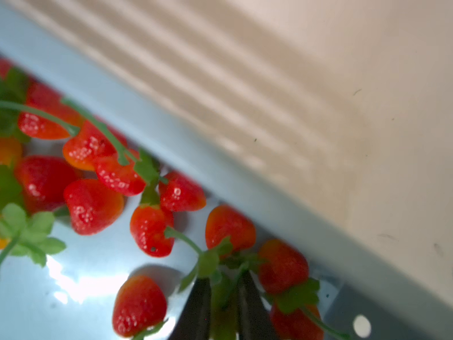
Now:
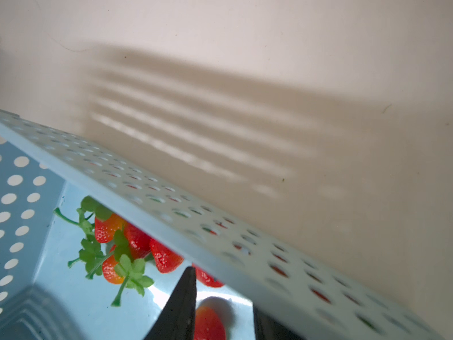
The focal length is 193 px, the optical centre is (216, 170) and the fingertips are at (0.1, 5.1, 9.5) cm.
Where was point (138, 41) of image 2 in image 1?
out of view
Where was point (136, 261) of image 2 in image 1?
[37, 215]
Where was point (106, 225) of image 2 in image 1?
out of view
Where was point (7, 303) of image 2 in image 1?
out of view
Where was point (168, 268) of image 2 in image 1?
[94, 228]
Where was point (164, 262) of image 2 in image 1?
[87, 219]
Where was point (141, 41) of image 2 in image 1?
out of view
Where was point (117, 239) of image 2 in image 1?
out of view
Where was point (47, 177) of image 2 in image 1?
out of view
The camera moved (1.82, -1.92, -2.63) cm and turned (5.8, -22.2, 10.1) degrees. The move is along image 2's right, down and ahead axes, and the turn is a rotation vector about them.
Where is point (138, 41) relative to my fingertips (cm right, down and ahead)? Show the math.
Match in image 1: out of view, so can't triangulate
Estimated depth ≈ 17.3 cm
Right of the camera ≈ -7.0 cm
Down from the camera ≈ -10.8 cm
Offset = (right, down, depth) − fingertips = (-7.0, -10.8, 17.3) − (0.1, 5.1, 9.5) = (-7.1, -15.9, 7.8) cm
Would the fingertips close on that exact spot? no
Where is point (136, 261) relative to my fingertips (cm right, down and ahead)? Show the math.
Match in image 1: (37, 215)
Lens distortion: small, but non-square pixels can throw off triangulation
Estimated depth ≈ 13.3 cm
Right of the camera ≈ -5.6 cm
Down from the camera ≈ 5.9 cm
Offset = (right, down, depth) − fingertips = (-5.6, 5.9, 13.3) − (0.1, 5.1, 9.5) = (-5.7, 0.8, 3.8) cm
Would the fingertips close on that exact spot? no
